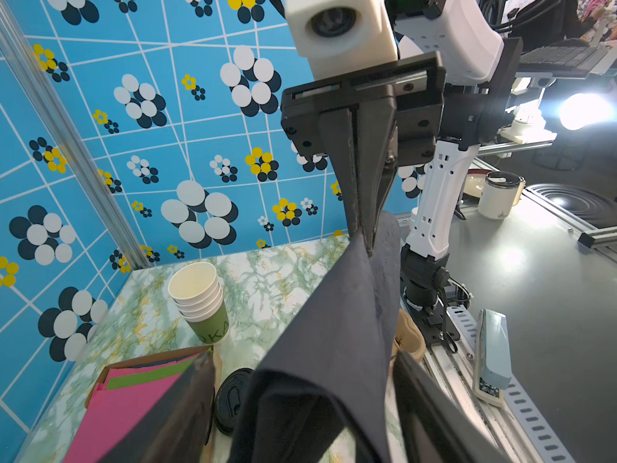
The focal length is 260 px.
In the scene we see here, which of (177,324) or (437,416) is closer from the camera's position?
(437,416)

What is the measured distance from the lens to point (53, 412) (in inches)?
19.25

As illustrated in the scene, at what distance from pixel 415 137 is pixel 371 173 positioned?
2.53 inches

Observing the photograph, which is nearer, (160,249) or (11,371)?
(11,371)

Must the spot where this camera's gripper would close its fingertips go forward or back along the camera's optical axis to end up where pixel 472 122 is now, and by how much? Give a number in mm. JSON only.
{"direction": "forward", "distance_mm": 278}

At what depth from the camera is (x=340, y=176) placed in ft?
0.467

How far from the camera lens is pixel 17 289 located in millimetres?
489

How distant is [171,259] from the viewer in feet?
2.780

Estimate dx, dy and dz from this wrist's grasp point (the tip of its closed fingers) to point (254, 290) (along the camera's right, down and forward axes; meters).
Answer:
(-0.134, 0.093, 0.569)

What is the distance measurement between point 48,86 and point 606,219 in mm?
1451

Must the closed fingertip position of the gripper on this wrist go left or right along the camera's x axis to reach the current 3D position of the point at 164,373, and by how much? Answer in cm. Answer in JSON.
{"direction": "left", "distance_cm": 26.0}

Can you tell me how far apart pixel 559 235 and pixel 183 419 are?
0.939m

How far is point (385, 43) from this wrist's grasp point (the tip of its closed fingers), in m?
0.152

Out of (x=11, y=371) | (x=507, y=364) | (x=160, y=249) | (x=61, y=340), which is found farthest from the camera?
(x=160, y=249)

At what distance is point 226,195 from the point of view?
750mm

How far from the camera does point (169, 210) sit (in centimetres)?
75.7

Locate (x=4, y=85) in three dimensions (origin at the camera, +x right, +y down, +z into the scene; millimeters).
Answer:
(-607, -270, 482)

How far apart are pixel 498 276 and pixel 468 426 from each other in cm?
69.1

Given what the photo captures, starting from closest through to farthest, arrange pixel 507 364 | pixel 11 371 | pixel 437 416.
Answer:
pixel 437 416 < pixel 507 364 < pixel 11 371

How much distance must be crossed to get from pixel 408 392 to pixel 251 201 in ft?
2.382

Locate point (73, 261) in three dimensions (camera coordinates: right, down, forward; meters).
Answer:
(-0.566, 0.066, 0.613)

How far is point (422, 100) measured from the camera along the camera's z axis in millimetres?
156

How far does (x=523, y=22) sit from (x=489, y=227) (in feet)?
1.808

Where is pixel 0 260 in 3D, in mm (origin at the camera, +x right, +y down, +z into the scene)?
(-565, 49, 464)

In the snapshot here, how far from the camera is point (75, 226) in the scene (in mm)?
623

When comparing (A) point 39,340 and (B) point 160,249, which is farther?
(B) point 160,249

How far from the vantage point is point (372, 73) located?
14.5 cm
